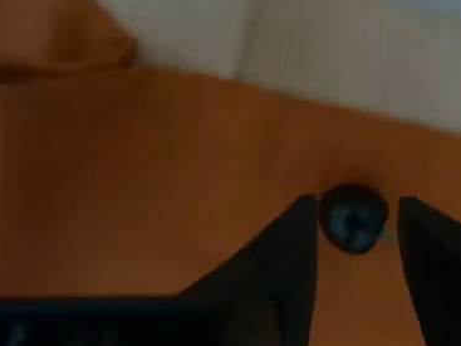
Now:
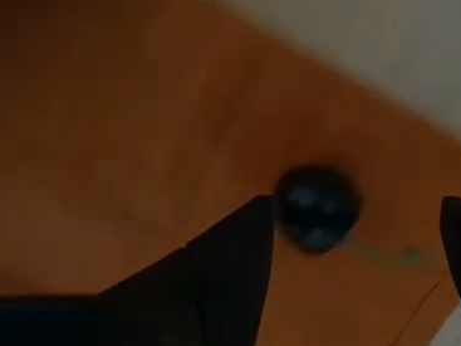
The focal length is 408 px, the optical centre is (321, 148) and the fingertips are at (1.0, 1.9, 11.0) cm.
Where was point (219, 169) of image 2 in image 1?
[273, 206]
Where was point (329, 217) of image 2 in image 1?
[366, 220]
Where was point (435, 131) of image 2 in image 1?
[432, 131]
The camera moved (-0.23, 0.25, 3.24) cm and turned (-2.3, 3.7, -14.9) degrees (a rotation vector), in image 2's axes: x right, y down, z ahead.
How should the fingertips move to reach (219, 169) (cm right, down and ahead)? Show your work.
In image 1: (273, 206)
Lens distortion: small, but the parallax is too slight for a reliable depth
Estimated depth ≈ 12.4 cm
Right of the camera = (x − centre x) × depth ÷ focal length = (219 − 321) × 12.4 ÷ 408 = -3.1 cm
Down from the camera = (y − centre y) × depth ÷ focal length = (169 − 148) × 12.4 ÷ 408 = 0.6 cm
From the fingertips = (right, down, depth) − fingertips = (-3.1, 0.6, 12.4) − (1.0, 1.9, 11.0) = (-4.1, -1.3, 1.4) cm
Between the fingers? no
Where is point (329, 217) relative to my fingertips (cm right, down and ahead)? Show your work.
In image 1: (366, 220)
Lens distortion: small
Without the rotation = (366, 220) rotated by (2.3, -3.7, 14.9) degrees = (322, 209)
Parallax in y = 209 − 217 = -8 px, too small to triangulate
Estimated depth ≈ 12.5 cm
Right of the camera = (x − centre x) × depth ÷ focal length = (329 − 321) × 12.5 ÷ 408 = 0.2 cm
Down from the camera = (y − centre y) × depth ÷ focal length = (217 − 148) × 12.5 ÷ 408 = 2.1 cm
From the fingertips = (right, down, depth) − fingertips = (0.2, 2.1, 12.5) − (1.0, 1.9, 11.0) = (-0.8, 0.2, 1.5) cm
Between the fingers? maybe
